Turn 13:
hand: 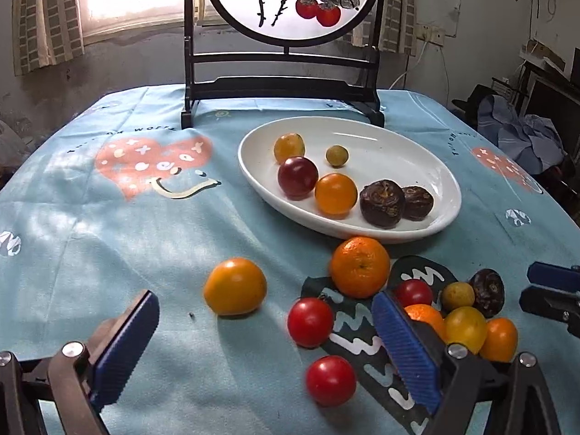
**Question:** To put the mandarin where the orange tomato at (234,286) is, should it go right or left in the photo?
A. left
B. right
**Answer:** A. left

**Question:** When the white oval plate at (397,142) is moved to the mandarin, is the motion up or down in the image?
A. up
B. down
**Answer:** B. down

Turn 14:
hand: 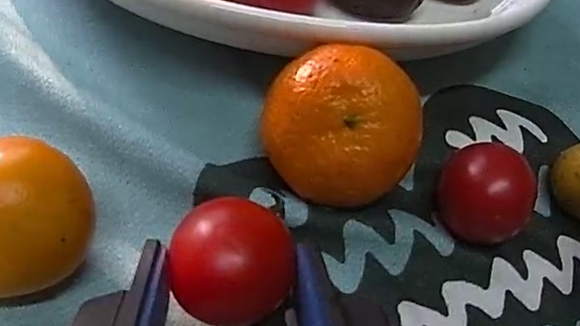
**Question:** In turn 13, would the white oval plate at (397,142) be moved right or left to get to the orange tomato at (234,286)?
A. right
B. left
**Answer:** B. left

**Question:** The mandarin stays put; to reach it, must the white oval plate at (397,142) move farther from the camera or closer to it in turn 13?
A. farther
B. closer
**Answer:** B. closer

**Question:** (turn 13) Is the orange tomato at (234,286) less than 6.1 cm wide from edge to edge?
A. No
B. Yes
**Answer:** B. Yes

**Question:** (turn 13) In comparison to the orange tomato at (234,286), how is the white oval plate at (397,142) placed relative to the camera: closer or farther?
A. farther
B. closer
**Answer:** A. farther

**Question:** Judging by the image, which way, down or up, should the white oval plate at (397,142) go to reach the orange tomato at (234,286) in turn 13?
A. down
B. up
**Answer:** A. down

